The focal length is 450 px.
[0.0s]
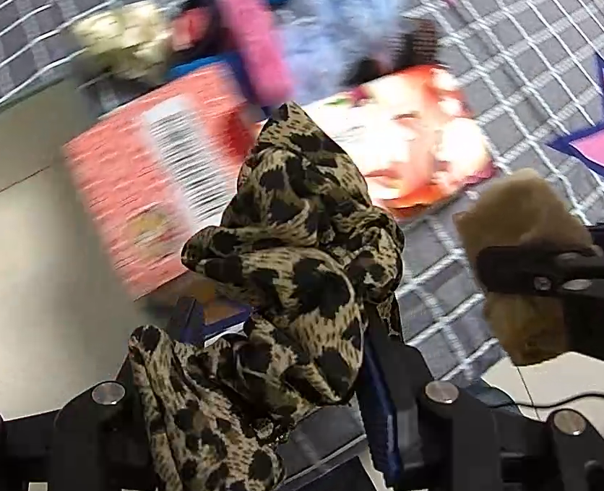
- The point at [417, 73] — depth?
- ~26.6cm
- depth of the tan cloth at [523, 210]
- ~15.3cm
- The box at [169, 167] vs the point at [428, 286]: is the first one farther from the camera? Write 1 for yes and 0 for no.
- 0
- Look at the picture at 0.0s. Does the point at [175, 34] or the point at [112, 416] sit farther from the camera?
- The point at [175, 34]
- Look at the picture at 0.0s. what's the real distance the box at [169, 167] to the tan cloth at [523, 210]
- ~14.2cm
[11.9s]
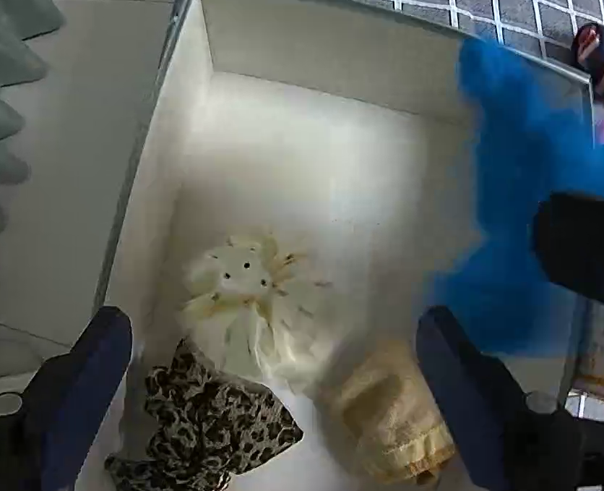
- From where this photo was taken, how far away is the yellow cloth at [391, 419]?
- ~20.9cm
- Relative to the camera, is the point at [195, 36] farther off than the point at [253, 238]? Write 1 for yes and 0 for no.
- 0
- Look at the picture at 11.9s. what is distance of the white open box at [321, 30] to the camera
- ~19.3cm
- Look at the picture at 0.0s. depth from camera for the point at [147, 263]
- ~17.1cm
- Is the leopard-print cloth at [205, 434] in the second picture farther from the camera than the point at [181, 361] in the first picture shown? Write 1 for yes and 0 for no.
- 1
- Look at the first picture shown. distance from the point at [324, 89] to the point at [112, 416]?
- ~26.4cm
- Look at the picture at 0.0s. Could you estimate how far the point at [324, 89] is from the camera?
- ~28.9cm
